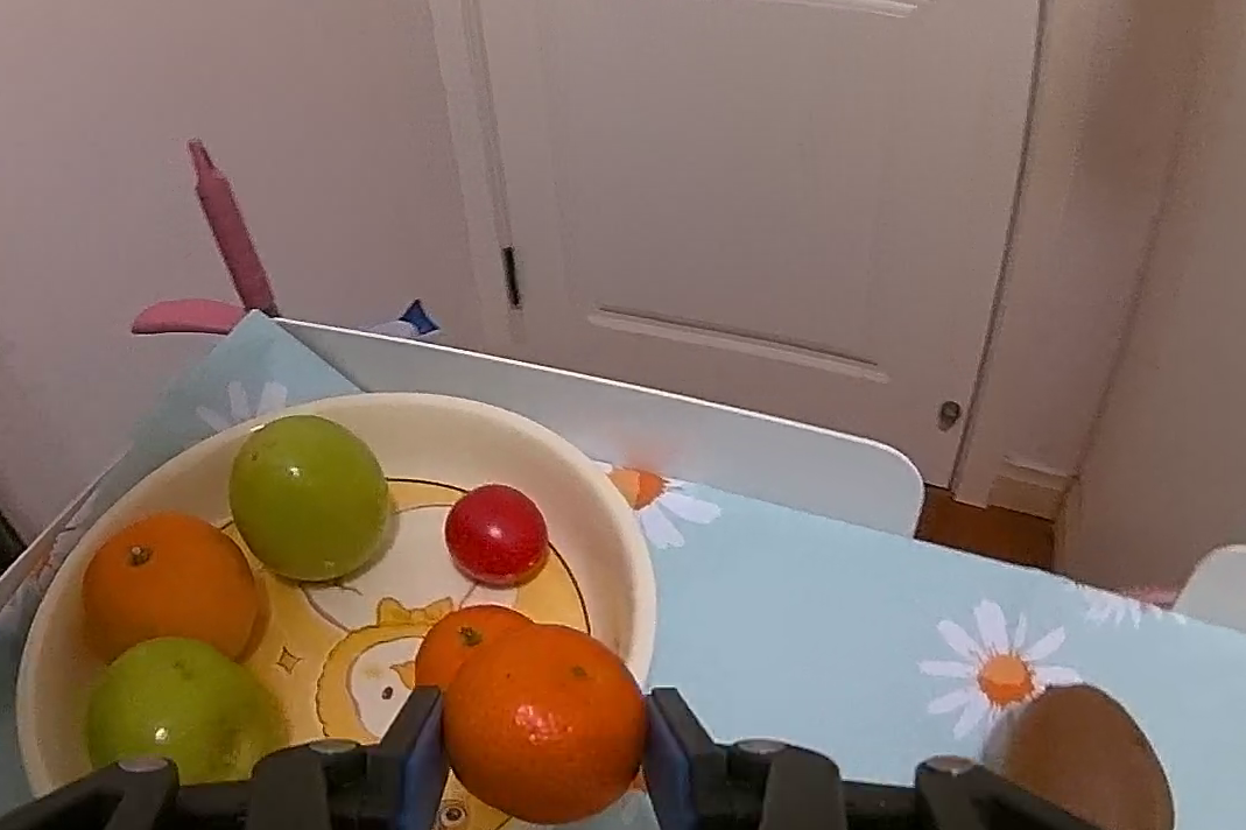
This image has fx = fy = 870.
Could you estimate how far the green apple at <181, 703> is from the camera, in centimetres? 20.3 centimetres
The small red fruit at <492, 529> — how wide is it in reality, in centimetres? 3.2 centimetres
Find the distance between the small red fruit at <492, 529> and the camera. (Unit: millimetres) 269 millimetres
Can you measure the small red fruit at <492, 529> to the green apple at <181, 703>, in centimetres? 10.9 centimetres
